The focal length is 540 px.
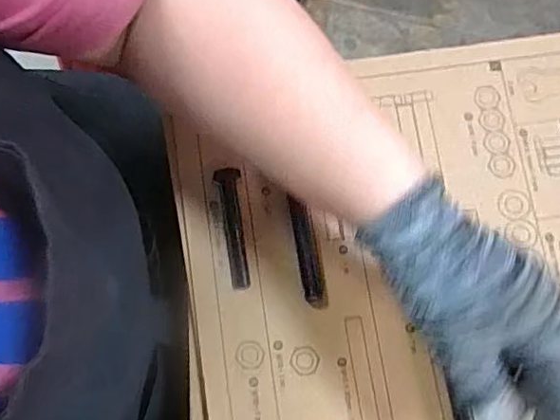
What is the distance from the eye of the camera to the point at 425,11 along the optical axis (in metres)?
0.417

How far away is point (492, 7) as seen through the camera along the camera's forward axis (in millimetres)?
420

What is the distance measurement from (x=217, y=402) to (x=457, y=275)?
6.59 inches

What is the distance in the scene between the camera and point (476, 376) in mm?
243

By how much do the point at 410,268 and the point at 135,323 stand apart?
15.2cm

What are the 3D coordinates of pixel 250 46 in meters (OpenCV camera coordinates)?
(-0.015, -0.073, 0.245)

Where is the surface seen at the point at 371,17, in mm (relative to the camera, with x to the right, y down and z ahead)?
(66, -143, 415)

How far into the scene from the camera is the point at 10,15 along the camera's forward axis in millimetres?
204

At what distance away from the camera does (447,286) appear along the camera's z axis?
239mm

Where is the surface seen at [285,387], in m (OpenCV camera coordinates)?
(0.002, 0.109, 0.325)

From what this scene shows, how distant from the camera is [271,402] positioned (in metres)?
0.322

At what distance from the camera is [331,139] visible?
9.79 inches

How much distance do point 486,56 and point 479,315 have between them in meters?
0.223

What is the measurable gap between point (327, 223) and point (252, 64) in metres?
0.134

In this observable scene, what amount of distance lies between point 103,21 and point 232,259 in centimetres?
16.3

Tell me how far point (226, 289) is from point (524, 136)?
0.739 feet

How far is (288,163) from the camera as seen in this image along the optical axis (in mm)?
263

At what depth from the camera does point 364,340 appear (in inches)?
13.30

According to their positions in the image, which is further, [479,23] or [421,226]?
[479,23]

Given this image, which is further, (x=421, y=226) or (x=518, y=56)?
(x=518, y=56)
